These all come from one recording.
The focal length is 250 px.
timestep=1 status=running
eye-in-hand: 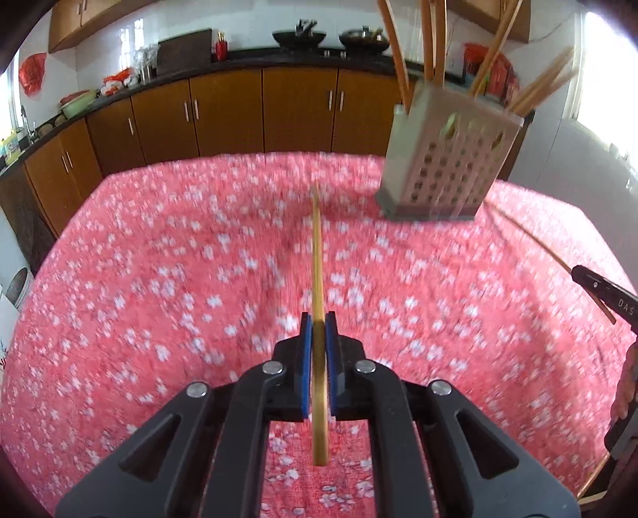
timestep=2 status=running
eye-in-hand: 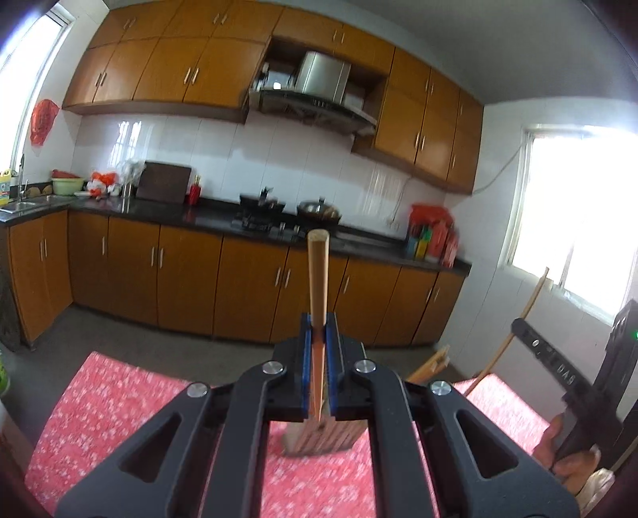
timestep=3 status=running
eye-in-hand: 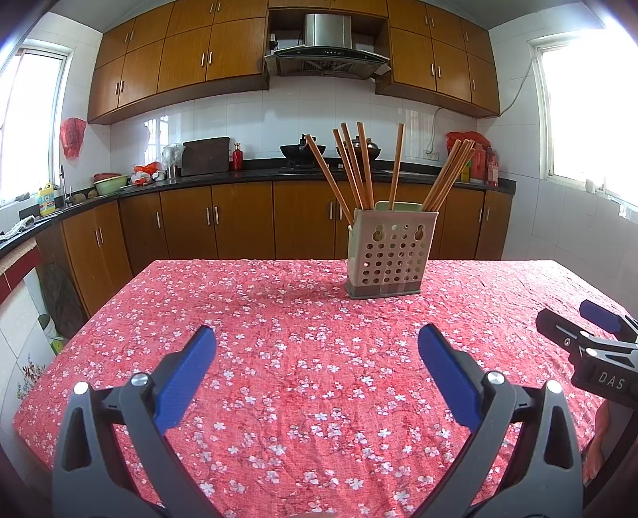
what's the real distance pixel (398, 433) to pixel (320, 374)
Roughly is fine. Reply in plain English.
Straight-line distance, pixel (398, 433) to pixel (320, 374): 105mm.
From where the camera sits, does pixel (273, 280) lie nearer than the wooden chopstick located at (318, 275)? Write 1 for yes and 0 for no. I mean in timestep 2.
0
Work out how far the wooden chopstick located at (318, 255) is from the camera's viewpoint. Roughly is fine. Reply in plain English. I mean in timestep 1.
Judging by eye, the wooden chopstick located at (318, 255) is 160mm from the camera.
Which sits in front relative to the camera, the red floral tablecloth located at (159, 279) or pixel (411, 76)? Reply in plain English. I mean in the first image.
When the red floral tablecloth located at (159, 279) and pixel (411, 76) are compared by distance to the camera, the closer is the red floral tablecloth located at (159, 279).
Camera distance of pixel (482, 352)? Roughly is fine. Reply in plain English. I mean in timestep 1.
The distance between the lens and pixel (482, 352) is 146mm.
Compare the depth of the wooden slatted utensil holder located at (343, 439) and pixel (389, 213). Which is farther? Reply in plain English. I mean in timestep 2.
Of the wooden slatted utensil holder located at (343, 439) and pixel (389, 213), the more distant from the viewpoint is pixel (389, 213).
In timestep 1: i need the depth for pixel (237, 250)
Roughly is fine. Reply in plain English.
The image puts pixel (237, 250) at a depth of 202mm.
